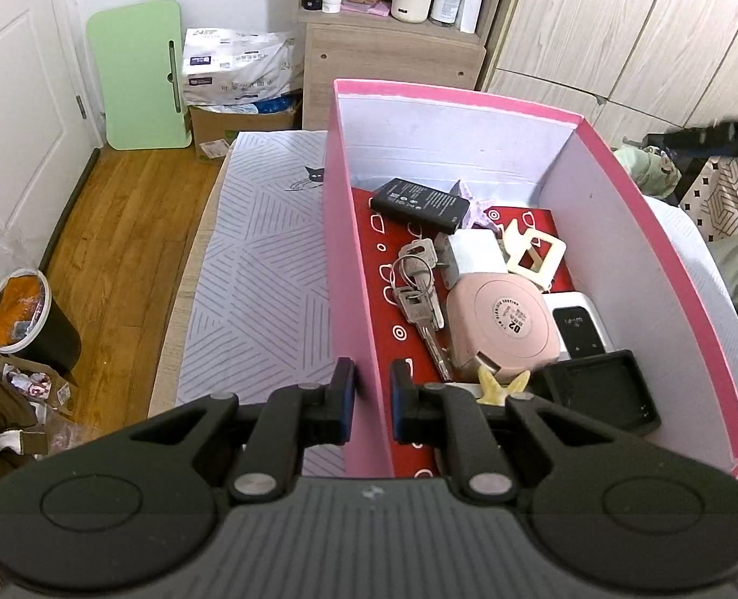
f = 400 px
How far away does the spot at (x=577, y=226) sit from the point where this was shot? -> 12.1 inches
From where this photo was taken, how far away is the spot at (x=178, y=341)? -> 10.2 inches
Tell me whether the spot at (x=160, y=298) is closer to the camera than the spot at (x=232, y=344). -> No
